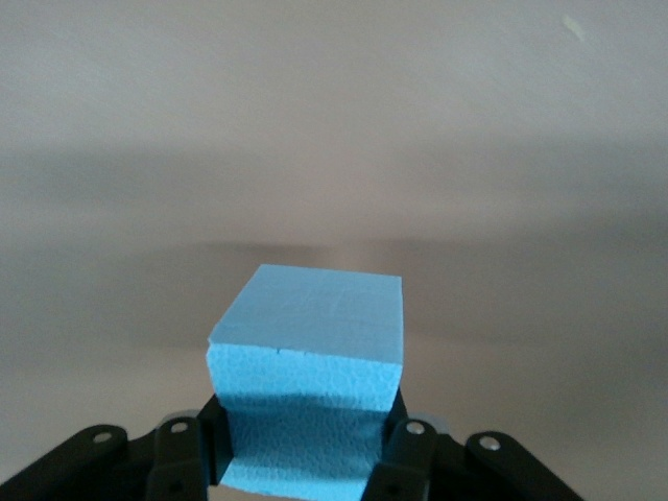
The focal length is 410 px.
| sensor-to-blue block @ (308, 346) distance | 122 millimetres. |
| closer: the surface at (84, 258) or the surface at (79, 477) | The surface at (79, 477). |
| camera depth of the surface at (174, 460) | 96 millimetres. |
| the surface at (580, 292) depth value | 239 millimetres. |
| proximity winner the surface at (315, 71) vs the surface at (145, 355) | The surface at (315, 71). |
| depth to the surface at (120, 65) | 208 millimetres. |
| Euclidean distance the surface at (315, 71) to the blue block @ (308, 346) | 148 millimetres. |
